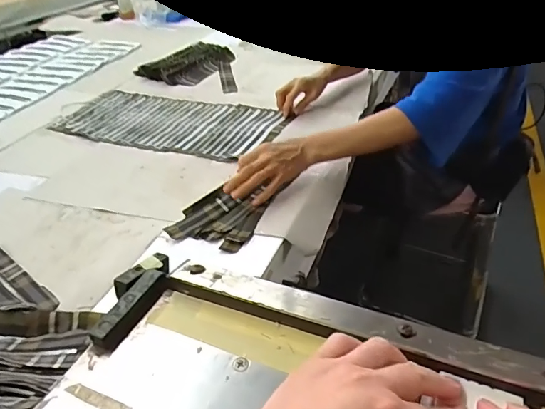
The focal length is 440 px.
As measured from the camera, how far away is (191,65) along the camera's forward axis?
1.33 meters

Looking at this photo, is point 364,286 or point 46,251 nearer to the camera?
point 46,251

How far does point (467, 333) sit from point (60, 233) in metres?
1.18

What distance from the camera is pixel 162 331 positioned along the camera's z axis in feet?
1.17

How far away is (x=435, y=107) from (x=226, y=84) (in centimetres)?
67.0

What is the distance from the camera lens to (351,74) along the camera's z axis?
1135 mm

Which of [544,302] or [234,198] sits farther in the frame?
[544,302]

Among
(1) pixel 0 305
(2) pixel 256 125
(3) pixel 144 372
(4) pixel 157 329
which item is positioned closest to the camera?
(3) pixel 144 372

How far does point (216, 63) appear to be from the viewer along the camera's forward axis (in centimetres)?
138.0

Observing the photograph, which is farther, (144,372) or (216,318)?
(216,318)

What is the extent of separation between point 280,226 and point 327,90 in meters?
0.54

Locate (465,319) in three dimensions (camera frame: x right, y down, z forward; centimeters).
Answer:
(57.4, 34.3, 133.5)

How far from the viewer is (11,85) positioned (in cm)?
132.6

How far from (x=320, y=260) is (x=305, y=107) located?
684mm

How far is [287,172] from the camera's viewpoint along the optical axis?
727mm

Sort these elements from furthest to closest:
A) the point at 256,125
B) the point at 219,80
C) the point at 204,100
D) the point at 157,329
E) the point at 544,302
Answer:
the point at 544,302
the point at 219,80
the point at 204,100
the point at 256,125
the point at 157,329

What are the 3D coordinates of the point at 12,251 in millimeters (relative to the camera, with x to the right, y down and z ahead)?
(-404, 73, 664)

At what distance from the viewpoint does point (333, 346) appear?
0.29 meters

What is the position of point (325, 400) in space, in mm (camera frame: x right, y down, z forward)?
(29, 107, 241)

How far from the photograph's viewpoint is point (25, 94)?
1261 mm

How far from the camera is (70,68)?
4.732 feet

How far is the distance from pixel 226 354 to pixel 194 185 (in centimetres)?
51.9

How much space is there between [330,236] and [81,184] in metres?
0.87
